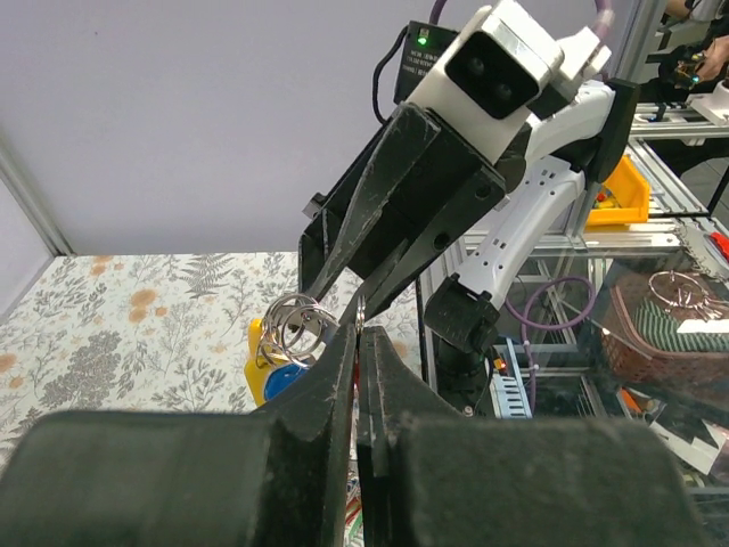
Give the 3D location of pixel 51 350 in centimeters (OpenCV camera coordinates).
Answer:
(-50.2, 11.3, 69.6)

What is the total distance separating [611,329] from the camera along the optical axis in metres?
0.679

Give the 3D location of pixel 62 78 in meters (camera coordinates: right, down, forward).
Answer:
(-0.477, -0.314, 0.683)

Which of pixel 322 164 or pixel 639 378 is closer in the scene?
pixel 639 378

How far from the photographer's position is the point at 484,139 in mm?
230

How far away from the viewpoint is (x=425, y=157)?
231 mm

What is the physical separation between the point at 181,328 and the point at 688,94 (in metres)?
1.431

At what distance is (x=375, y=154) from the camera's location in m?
0.218

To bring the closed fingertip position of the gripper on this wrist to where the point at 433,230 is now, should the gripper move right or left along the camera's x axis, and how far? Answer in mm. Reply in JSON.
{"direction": "right", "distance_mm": 38}

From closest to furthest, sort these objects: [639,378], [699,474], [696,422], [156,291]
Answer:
1. [699,474]
2. [696,422]
3. [639,378]
4. [156,291]

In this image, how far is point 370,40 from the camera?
0.643m

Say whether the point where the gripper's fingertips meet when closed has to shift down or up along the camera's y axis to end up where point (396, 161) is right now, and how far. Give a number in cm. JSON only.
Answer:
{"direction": "up", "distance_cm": 7.6}

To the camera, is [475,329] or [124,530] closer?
[124,530]

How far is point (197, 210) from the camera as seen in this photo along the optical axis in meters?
0.846

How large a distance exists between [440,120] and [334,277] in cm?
9.6

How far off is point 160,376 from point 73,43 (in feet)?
1.675

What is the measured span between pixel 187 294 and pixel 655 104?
1.316 m

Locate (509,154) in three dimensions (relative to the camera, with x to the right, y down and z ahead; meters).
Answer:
(0.109, -0.096, 0.339)

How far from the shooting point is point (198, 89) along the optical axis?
0.693 m

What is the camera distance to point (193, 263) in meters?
0.835

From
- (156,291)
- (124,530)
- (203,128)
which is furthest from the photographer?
(156,291)

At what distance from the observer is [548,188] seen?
0.525 metres

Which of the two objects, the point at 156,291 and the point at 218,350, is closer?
the point at 218,350

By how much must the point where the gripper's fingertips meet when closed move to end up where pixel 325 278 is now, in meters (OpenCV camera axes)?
(-0.016, -0.019, 0.056)

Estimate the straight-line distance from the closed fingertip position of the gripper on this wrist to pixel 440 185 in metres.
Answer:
0.115

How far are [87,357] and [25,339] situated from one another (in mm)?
128

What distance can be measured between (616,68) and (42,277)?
104.4 cm
